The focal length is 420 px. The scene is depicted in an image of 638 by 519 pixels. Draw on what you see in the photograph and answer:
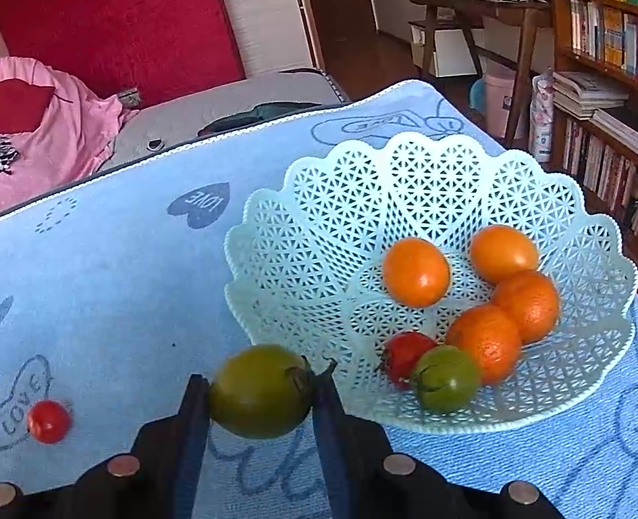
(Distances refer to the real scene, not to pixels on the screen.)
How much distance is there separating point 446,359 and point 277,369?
0.268ft

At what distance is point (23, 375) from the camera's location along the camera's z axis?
0.784ft

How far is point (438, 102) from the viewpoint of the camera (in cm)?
45.3

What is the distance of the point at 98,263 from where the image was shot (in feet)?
1.07

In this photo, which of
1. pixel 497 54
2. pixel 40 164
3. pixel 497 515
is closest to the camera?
pixel 497 515

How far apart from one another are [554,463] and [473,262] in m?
0.13

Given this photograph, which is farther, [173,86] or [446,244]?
[173,86]

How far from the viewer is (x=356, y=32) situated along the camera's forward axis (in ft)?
15.83

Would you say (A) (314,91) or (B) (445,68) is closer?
(A) (314,91)

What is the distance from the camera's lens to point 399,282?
22.3 cm

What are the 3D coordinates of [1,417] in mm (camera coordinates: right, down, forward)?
(-219, 110, 212)

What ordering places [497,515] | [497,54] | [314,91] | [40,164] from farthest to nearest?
[497,54] → [314,91] → [40,164] → [497,515]

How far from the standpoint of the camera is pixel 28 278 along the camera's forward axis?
0.33 m

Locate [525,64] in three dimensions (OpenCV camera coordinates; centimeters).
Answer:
(86.7, -79.1, 141.2)

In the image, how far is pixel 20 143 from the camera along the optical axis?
46.23 inches

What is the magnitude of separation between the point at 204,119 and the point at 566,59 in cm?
157.3

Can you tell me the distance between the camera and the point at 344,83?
3103 mm

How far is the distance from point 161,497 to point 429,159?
0.27 metres

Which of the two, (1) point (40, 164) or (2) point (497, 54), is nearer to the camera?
(1) point (40, 164)

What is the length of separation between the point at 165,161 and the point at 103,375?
1.038 ft

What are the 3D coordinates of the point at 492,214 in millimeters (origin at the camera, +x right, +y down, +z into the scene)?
(118, -31, 264)

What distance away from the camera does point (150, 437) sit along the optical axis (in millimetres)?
82

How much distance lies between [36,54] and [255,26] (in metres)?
1.77
